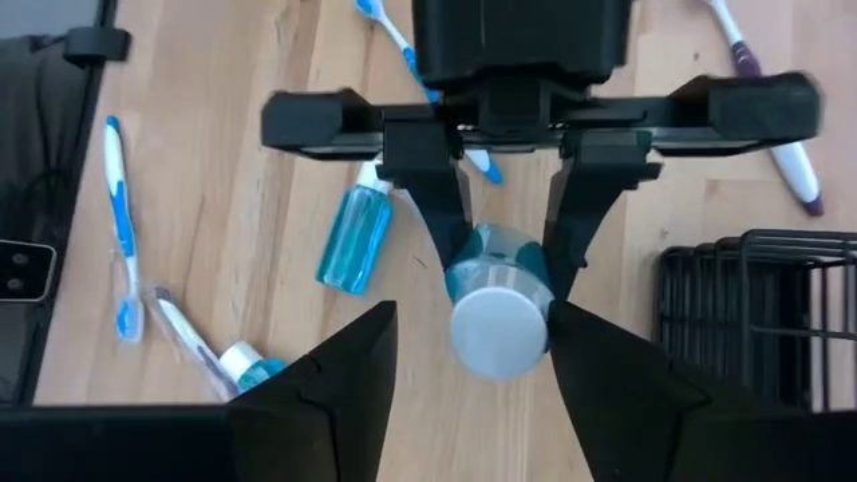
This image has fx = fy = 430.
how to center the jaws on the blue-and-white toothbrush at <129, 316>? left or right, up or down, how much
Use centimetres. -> left 22.7 cm; down 10.1 cm
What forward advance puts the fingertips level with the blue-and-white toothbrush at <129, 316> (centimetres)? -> 17.2 cm
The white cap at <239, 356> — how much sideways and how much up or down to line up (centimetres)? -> left 13.9 cm; down 11.6 cm
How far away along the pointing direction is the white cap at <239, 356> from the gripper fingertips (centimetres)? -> 14.6 cm
